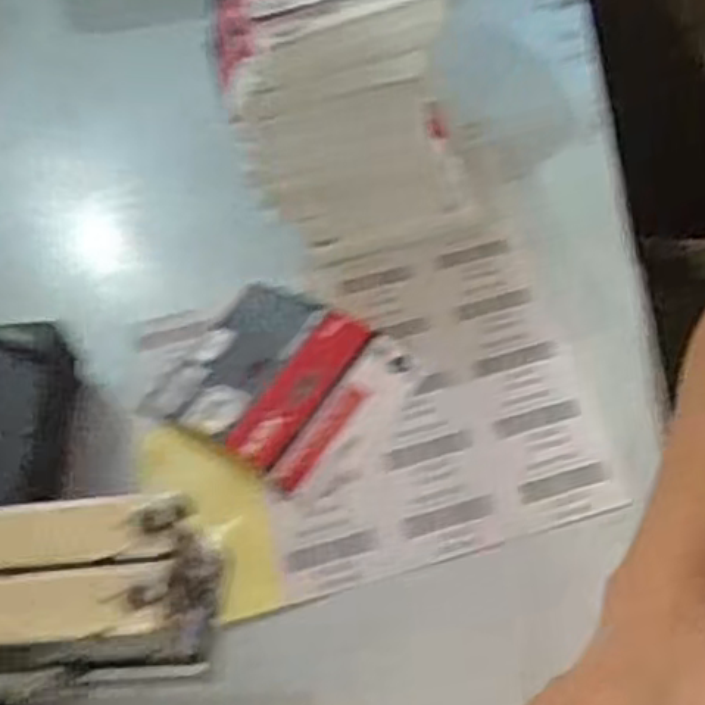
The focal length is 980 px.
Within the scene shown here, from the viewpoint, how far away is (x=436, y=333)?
546 mm

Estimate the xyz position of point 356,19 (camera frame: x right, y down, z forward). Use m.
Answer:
(0.003, -0.170, 0.508)

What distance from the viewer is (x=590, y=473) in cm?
48.4

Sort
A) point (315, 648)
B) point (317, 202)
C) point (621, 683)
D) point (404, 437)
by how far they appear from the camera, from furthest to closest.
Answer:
1. point (317, 202)
2. point (404, 437)
3. point (315, 648)
4. point (621, 683)

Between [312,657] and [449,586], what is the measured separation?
72 mm

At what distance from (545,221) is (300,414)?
0.629 ft

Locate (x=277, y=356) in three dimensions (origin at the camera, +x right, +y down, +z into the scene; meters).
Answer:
(-0.041, 0.003, 0.550)

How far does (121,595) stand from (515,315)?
27.9cm

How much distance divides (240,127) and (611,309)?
226mm

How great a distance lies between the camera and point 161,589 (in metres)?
0.362

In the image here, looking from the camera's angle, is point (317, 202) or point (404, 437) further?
point (317, 202)

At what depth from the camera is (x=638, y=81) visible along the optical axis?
110.1 cm

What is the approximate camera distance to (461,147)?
24.37 inches

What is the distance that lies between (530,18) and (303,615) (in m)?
0.458

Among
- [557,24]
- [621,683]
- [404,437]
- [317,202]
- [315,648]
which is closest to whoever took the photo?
[621,683]

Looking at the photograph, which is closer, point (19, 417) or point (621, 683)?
point (621, 683)

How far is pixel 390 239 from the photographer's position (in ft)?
1.923

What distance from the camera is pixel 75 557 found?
37.8cm

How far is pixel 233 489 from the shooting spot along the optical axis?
1.664 feet

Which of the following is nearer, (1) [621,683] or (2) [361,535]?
(1) [621,683]

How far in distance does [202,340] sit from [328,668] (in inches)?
8.20

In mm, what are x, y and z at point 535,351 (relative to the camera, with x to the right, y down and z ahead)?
(101, -1, 533)

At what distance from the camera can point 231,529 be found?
1.634 feet
